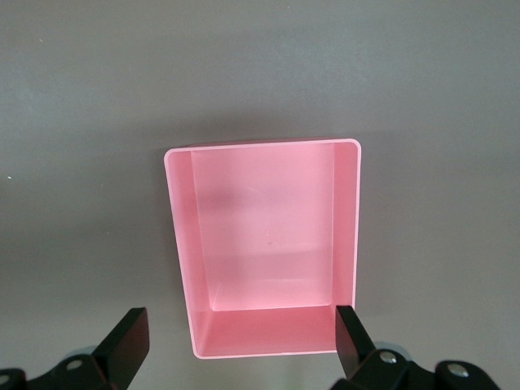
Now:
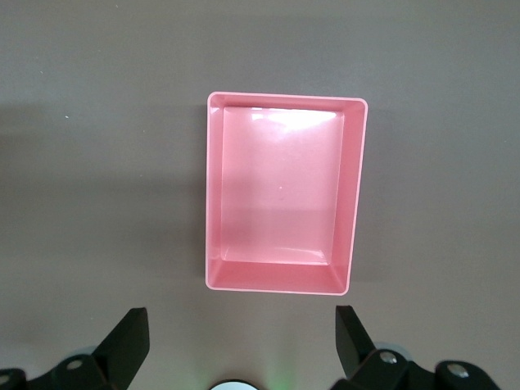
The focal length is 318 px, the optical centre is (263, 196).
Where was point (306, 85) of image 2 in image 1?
[285, 112]
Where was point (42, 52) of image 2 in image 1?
out of view
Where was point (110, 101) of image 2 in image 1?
[55, 154]
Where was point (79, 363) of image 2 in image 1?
on the gripper
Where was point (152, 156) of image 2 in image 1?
[116, 210]
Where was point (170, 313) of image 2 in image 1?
[165, 366]
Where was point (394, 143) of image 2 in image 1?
[394, 168]
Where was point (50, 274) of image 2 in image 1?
[28, 343]
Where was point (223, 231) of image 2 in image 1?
[209, 281]
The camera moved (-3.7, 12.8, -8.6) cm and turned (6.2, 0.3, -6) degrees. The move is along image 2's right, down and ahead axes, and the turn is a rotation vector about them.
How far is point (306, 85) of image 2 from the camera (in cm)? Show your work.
In image 1: (285, 112)
Lens distortion: small
Without the rotation = (285, 112) rotated by (-6.2, -0.3, 6) degrees = (290, 150)
Disparity in y = 150 - 85 = 65 px
Pixels from centre = 150 - 196 = -46 px
Depth = (focal length * move down - pixels from centre * move ahead) / disparity = (318 * 12.8 - (-46) * (-8.6)) / 65 = (4070.4 - 395.6) / 65 = 3674.8 / 65 = 56.5 cm
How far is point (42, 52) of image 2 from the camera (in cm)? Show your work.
In image 1: out of view, so can't triangulate
Estimated depth ~ 55.8 cm
